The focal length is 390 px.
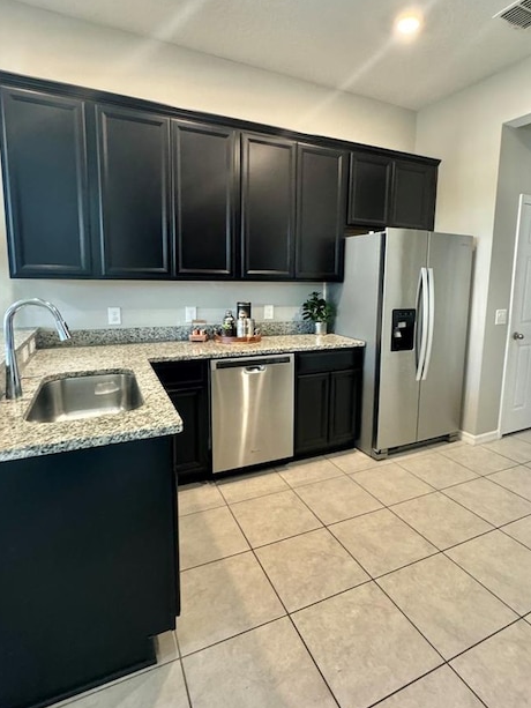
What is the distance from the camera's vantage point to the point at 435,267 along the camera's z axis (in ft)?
9.74

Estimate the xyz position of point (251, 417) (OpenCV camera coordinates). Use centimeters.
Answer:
(-9, 44, 284)

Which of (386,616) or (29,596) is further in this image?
(386,616)

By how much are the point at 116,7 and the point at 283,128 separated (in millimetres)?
1272

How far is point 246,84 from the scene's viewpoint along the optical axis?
306 centimetres

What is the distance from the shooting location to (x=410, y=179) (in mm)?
3373

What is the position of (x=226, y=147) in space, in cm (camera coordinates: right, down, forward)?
(-27, -149, 275)

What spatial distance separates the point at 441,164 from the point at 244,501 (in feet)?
11.0

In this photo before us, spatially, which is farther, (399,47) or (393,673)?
(399,47)

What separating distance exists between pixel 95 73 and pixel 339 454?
3318 millimetres

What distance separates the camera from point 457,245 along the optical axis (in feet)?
9.90

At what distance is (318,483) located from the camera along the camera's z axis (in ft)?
9.27

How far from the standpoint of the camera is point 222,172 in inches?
109

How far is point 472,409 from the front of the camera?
3.35 metres

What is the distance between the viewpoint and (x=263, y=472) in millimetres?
3009

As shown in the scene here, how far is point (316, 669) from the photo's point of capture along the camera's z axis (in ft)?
5.04

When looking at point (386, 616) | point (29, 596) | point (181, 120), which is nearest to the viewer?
point (29, 596)

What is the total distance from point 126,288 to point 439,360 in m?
2.54

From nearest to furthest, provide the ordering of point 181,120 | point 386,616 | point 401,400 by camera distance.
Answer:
point 386,616 → point 181,120 → point 401,400

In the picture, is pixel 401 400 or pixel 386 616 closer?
pixel 386 616

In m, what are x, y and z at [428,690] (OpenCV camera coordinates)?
(0.59, 1.19, 1.44)

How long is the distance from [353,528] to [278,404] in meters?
0.96

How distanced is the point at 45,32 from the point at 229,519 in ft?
10.8
